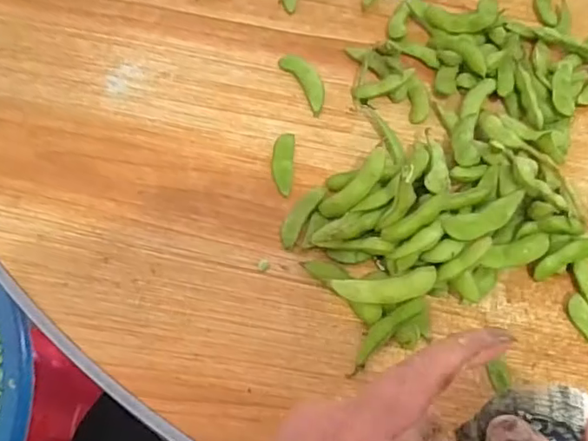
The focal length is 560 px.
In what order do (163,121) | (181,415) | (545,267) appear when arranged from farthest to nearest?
(163,121) → (545,267) → (181,415)

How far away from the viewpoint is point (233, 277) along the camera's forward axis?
0.311 m

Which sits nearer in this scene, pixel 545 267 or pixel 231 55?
pixel 545 267

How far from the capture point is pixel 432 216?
30.2 cm

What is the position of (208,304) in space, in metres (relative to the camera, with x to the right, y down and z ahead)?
(-0.046, 0.045, 0.302)

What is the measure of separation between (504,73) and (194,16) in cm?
22.5

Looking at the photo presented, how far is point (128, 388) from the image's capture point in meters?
0.278

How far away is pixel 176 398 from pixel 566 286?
8.71 inches

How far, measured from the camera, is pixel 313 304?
0.993 feet

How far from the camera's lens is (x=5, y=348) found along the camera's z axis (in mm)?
412

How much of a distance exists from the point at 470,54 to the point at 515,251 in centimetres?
14.6

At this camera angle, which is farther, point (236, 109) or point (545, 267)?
point (236, 109)

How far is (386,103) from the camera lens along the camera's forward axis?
1.239ft

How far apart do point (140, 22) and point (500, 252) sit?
0.297 metres

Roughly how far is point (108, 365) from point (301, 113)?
7.69 inches

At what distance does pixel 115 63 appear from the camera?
1.266 ft

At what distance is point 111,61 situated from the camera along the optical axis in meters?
0.387

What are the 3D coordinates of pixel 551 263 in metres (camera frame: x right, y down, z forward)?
(0.146, 0.024, 0.311)

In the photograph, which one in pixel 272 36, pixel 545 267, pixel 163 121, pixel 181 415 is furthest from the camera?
pixel 272 36

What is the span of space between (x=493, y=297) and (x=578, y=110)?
162mm

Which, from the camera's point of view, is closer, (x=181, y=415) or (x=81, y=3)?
(x=181, y=415)

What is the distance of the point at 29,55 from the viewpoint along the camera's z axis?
388 mm

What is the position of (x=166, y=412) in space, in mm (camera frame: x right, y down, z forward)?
(-61, 92, 272)
